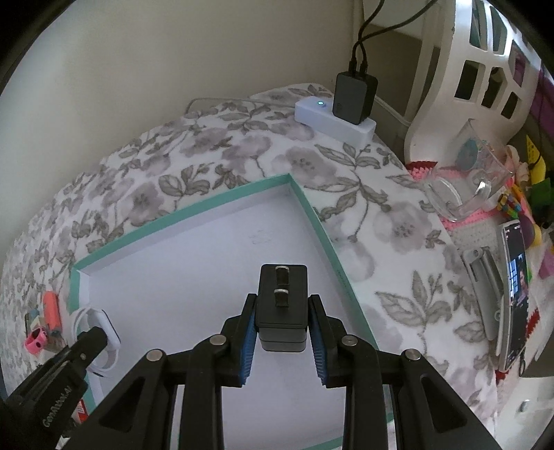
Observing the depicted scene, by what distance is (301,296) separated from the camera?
0.352 ft

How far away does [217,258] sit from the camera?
0.191 m

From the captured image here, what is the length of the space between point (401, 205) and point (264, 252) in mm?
157

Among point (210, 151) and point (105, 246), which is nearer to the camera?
point (105, 246)

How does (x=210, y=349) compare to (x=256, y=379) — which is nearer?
(x=210, y=349)

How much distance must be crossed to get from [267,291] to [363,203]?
154mm

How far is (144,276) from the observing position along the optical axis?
187 mm

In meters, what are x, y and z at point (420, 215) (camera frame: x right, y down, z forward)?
(0.156, -0.031, 0.199)

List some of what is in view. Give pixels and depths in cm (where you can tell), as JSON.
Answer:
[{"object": "black charger", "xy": [354, 97], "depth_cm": 19.6}, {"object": "white power strip", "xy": [334, 119], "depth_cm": 23.8}, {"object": "clear glass mug", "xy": [467, 183]}, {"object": "black plug adapter", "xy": [282, 301], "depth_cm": 10.3}, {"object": "phone", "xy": [516, 291]}]

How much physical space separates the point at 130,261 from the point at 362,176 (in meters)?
0.282

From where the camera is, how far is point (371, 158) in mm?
240

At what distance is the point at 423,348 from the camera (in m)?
0.142

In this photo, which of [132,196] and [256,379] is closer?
[256,379]

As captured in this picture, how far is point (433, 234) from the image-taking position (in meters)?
0.188

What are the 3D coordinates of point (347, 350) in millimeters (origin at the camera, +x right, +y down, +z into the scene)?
(25, 40, 70)

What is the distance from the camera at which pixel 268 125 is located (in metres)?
0.280

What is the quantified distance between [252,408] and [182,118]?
445mm

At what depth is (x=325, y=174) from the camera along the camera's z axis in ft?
0.754
